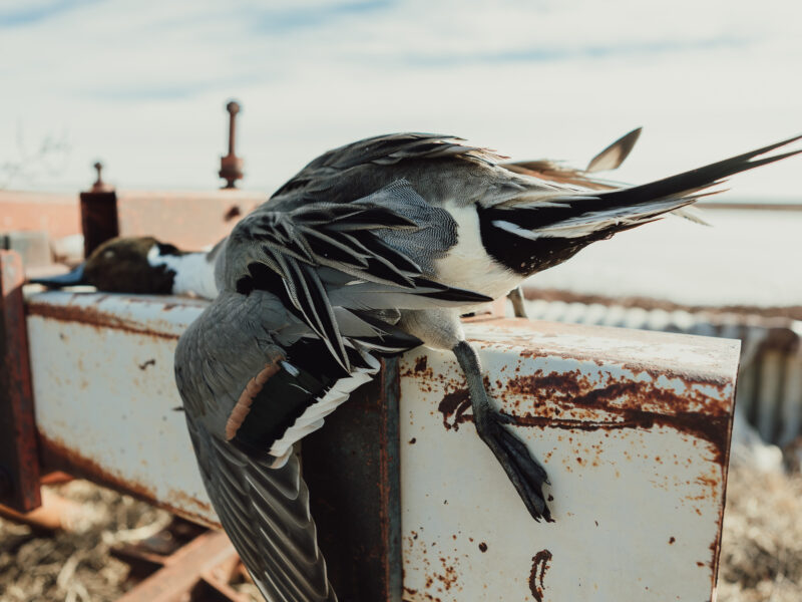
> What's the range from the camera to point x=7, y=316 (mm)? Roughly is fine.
753 millimeters
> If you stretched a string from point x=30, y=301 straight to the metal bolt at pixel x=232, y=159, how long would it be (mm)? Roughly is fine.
300 millimeters
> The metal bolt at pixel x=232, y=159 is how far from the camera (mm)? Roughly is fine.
978 millimeters
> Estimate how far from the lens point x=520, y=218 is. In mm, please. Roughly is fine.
502 millimeters
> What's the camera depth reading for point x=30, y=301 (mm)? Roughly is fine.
765 millimeters
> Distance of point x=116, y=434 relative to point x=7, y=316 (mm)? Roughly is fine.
153 millimeters
